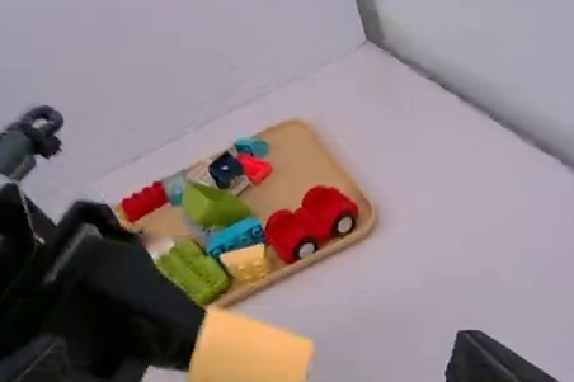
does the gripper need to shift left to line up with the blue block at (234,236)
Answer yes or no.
yes
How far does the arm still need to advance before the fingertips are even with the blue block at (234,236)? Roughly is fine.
38 cm
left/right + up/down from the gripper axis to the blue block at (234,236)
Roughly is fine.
left by 3 cm, down by 21 cm
